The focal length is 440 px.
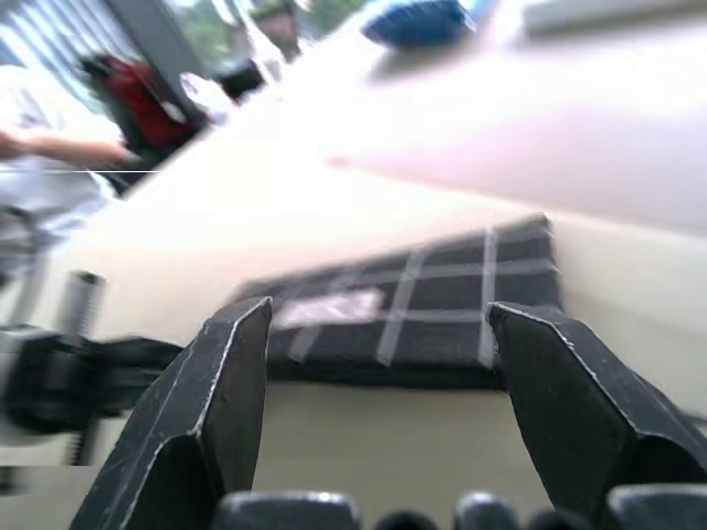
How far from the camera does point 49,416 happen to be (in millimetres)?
223

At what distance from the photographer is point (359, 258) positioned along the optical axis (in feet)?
0.913

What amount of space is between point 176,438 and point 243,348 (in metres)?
0.022

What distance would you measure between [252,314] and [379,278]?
0.150 m

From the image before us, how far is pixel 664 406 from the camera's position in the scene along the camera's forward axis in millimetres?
61

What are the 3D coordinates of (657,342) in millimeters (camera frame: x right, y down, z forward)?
(120, 30, 168)

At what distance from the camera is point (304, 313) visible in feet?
0.765

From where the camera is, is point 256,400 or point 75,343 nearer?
point 256,400

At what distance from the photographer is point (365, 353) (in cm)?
19.0

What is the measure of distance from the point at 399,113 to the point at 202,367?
0.375 metres

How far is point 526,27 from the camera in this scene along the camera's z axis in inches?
16.10

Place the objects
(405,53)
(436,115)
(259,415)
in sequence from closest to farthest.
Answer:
(259,415), (436,115), (405,53)

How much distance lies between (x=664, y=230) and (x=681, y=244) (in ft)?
0.037

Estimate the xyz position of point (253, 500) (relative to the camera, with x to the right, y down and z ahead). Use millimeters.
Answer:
(-11, 29, 53)

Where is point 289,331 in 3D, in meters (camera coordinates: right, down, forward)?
(-0.030, 0.035, 0.225)

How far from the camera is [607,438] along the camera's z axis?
2.43 inches

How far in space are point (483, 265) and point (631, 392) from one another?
0.146 meters

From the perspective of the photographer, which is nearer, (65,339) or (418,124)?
(65,339)

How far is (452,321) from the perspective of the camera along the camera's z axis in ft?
0.602

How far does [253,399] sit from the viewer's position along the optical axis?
0.078 metres

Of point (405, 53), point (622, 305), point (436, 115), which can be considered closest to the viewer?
point (622, 305)

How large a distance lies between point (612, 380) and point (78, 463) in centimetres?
25.5
